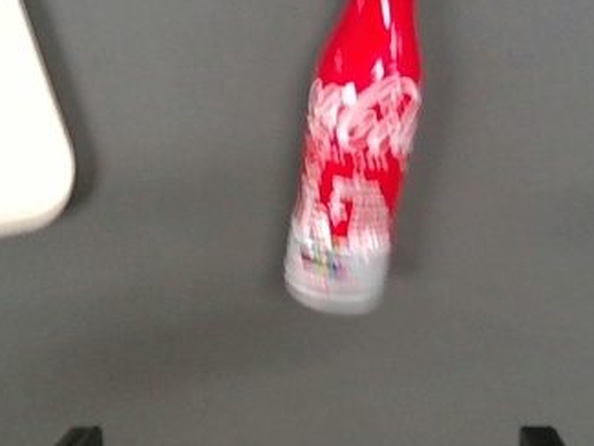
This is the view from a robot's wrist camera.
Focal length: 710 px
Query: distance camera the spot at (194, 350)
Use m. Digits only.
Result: 0.412
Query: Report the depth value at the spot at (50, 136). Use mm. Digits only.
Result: 374
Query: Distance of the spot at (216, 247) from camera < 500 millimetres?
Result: Yep
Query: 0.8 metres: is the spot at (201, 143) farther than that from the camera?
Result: Nope
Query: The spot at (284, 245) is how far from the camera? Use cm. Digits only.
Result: 38.7
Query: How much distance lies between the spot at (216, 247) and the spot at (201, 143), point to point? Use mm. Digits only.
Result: 58
